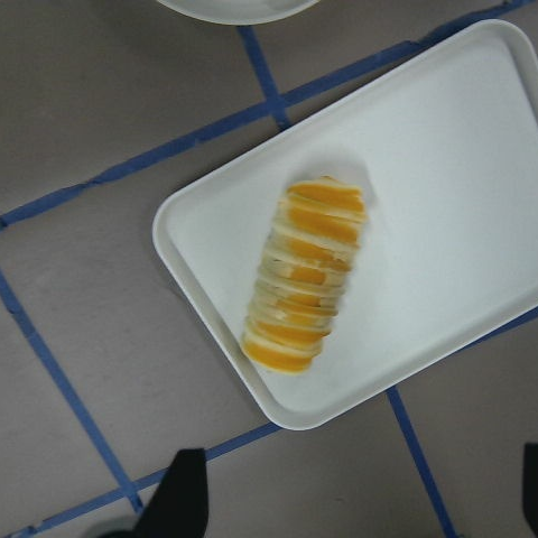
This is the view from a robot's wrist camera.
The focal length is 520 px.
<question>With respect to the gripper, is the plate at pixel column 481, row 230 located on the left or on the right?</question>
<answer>Right, I think.</answer>
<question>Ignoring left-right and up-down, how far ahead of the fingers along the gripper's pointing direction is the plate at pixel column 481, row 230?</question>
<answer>About 26.0cm, forward only.</answer>
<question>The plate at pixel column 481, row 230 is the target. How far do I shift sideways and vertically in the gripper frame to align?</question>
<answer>It's 11.2cm to the right and 6.0cm up in the gripper's frame.</answer>
